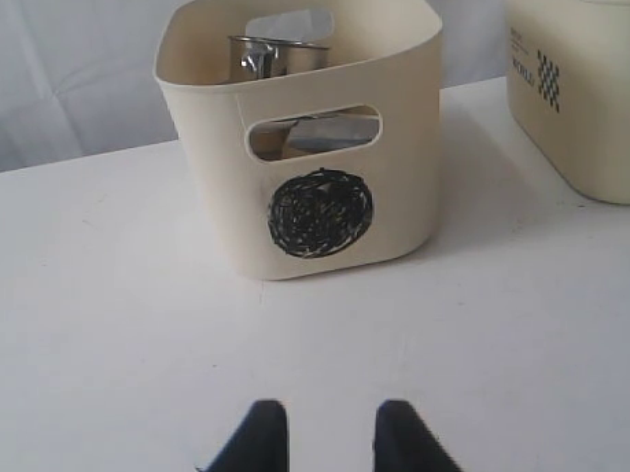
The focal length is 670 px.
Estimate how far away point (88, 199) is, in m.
0.632
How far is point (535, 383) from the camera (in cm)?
36.1
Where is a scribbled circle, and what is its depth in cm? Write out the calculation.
Position in the image: (321, 209)
Endpoints: (271, 230), (371, 197)
Size in pixels = √((371 − 271)² + (230 − 197)²) = 105 px
Physical size ≈ 6.8 cm
Depth = focal length × physical size ÷ size in pixels = 670 × 6.8 ÷ 105 = 43.4 cm
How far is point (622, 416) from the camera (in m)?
0.335
